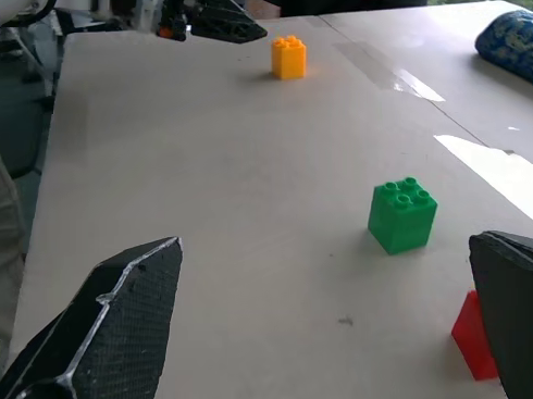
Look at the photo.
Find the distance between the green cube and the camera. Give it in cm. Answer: 27.1 cm.
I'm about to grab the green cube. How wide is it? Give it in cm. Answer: 4.2 cm.
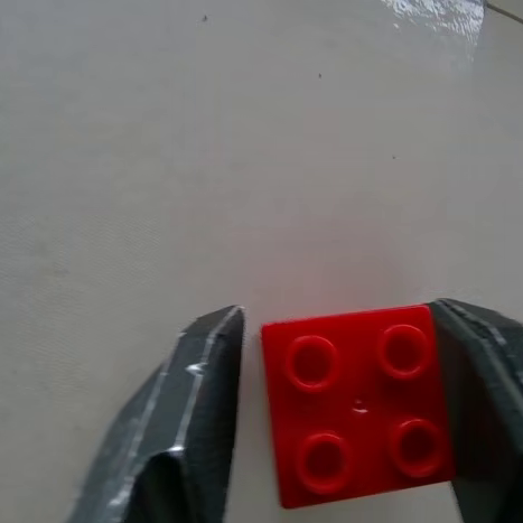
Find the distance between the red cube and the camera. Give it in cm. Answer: 8.6 cm.
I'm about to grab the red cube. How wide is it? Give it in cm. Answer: 3.3 cm.
